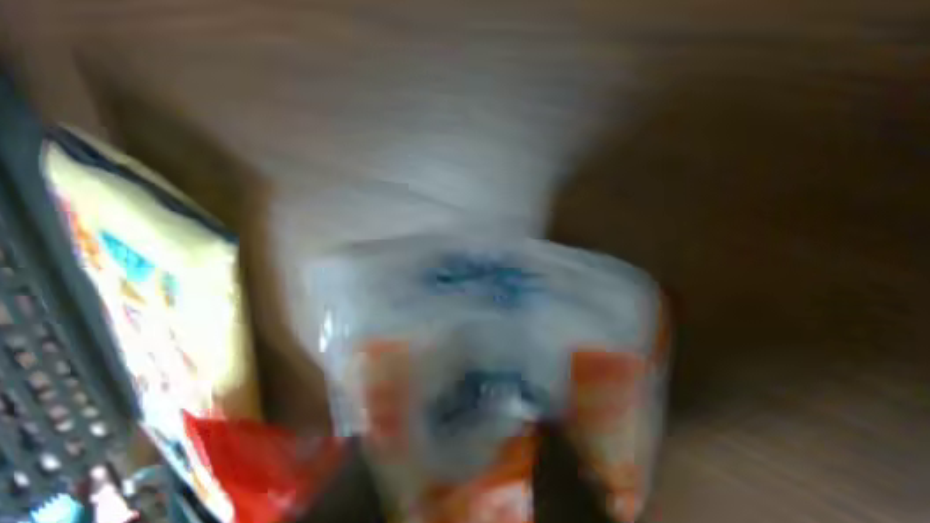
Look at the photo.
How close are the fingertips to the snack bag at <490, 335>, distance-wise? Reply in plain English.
The distance from the fingertips to the snack bag at <490, 335> is 0.026 m.
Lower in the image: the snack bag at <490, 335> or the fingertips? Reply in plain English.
In the image, the fingertips appear lower than the snack bag at <490, 335>.
